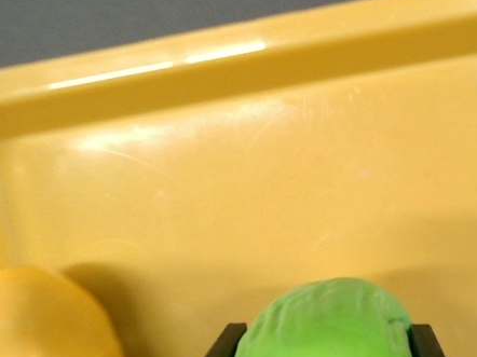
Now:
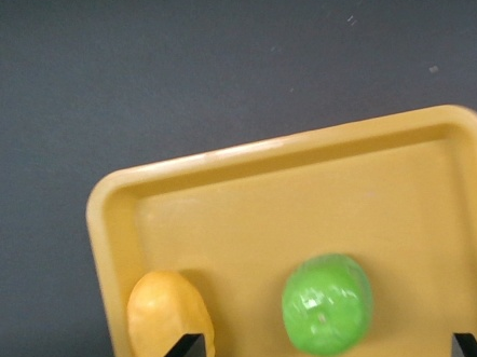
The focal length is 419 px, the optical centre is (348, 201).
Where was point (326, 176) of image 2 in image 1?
[325, 107]
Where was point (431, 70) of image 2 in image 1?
out of view
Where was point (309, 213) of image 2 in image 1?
[293, 171]
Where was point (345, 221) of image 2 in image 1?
[357, 187]
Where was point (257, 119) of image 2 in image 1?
[205, 3]
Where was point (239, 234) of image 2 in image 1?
[172, 206]
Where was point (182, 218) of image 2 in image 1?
[76, 176]
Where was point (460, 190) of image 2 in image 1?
out of view
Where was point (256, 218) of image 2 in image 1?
[202, 178]
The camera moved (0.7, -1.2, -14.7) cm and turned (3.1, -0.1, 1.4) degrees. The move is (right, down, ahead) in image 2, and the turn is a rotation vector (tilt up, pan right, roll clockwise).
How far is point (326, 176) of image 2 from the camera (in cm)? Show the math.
Match in image 1: (325, 107)
Lens distortion: small
With the camera's turn undone = (325, 107) rotated by (-3.1, 0.1, -1.4) degrees = (324, 131)
Disparity in y = 131 - 176 = -45 px
Pixels from centre = 131 - 201 = -70 px
Depth = (focal length * move down - pixels from centre * move ahead) / disparity = (419 * (-1.2) - (-70) * (-14.7)) / (-45) = (-502.8 - 1029) / (-45) = -1531.8 / (-45) = 34.0 cm
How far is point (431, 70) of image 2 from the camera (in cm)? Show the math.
Match in image 1: out of view, so can't triangulate
Depth by eye ~ 34.1 cm
